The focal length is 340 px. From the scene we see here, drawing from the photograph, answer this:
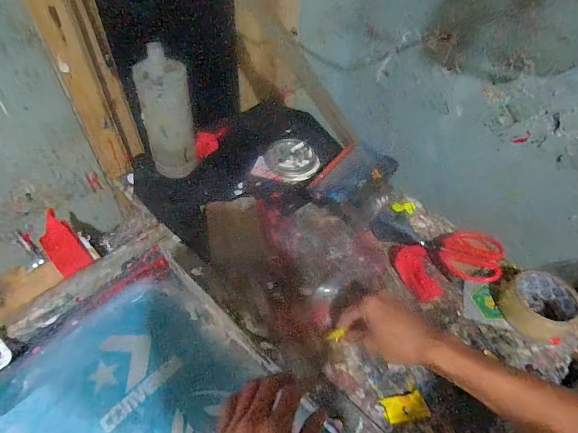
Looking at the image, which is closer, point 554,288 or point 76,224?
point 554,288

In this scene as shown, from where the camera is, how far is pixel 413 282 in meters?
0.53

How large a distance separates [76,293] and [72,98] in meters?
0.30

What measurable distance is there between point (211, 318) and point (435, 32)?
766 mm

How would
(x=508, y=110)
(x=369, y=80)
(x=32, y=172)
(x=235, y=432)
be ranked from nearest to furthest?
(x=235, y=432) → (x=32, y=172) → (x=508, y=110) → (x=369, y=80)

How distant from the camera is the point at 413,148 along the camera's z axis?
959mm

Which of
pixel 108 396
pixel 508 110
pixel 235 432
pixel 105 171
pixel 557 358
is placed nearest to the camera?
pixel 235 432

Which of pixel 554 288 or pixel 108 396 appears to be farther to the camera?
pixel 554 288

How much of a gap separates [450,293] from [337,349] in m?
0.20

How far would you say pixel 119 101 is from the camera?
0.65 m

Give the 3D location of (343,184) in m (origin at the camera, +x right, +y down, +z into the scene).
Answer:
(0.091, -0.053, 0.572)

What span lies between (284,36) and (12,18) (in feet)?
1.67

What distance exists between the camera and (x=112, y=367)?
1.435 feet

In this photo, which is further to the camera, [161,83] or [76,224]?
[76,224]

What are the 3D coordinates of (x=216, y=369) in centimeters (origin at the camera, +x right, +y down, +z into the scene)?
(-9.4, 19.8, 43.9)

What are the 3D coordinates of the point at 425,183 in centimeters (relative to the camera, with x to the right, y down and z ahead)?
(39.6, -9.4, 98.7)

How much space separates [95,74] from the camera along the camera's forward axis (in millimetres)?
532

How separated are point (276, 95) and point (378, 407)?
0.71 metres

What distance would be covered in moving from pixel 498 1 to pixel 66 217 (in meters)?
0.91

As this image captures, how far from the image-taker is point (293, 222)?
23.94 inches

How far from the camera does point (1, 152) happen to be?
0.50m

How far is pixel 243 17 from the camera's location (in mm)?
756

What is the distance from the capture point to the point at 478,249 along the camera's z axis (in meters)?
0.54
